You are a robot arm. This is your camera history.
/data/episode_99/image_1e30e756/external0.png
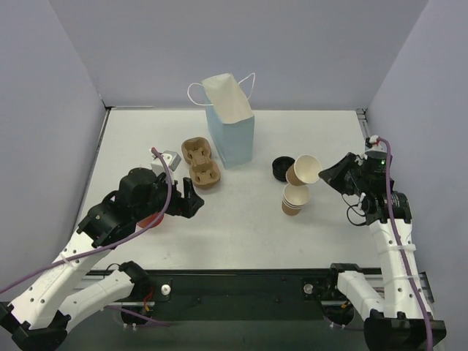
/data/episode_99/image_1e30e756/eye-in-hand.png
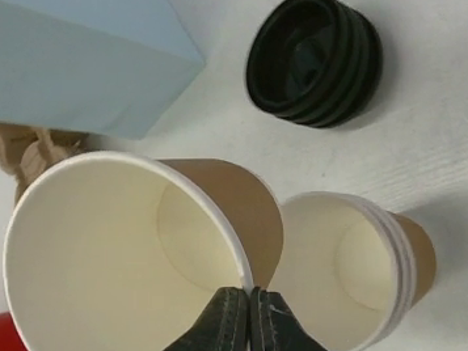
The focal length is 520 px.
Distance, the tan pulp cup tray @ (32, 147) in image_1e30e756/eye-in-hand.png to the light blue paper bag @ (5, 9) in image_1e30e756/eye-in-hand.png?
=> 221 millimeters.
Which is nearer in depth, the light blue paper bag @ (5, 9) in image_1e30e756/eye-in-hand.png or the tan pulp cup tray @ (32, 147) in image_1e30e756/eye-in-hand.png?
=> The light blue paper bag.
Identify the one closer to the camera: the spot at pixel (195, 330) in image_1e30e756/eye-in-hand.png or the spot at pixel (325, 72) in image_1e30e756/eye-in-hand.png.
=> The spot at pixel (195, 330) in image_1e30e756/eye-in-hand.png.
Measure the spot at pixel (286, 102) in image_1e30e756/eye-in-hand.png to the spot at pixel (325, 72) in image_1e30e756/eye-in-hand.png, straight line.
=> 34 millimeters.
